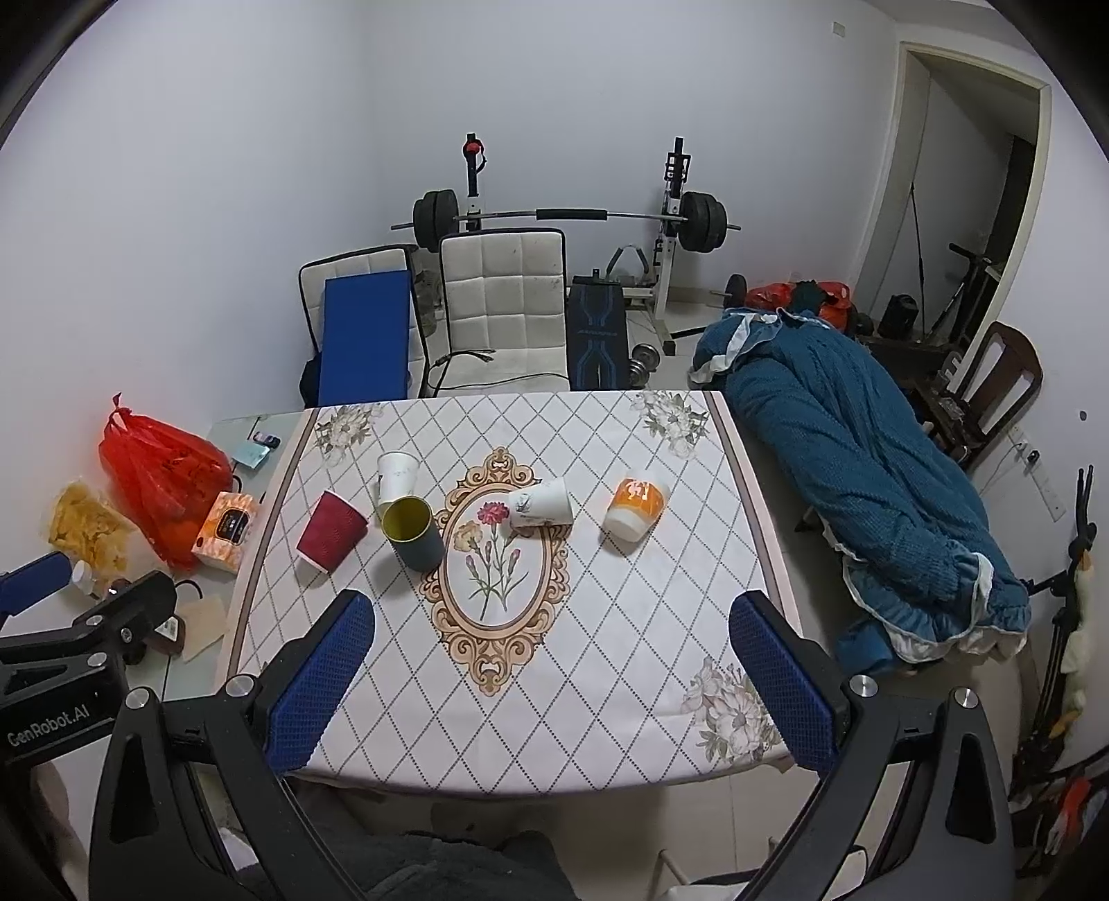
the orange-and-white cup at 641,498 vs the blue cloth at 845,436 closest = orange-and-white cup
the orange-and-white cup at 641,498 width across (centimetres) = 7.5
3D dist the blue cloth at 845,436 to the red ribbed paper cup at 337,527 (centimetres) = 151.3
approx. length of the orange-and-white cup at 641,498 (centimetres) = 11.7
